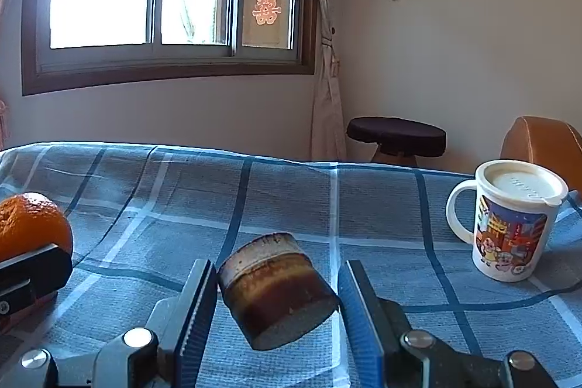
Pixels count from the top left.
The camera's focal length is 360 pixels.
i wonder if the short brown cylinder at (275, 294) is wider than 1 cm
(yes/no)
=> Yes.
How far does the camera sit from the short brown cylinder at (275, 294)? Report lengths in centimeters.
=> 10.5 cm.
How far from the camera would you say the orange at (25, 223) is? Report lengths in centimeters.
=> 11.7 cm.
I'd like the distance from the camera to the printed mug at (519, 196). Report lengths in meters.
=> 0.259 m.
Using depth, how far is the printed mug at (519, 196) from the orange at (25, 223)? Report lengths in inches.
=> 13.5 in.
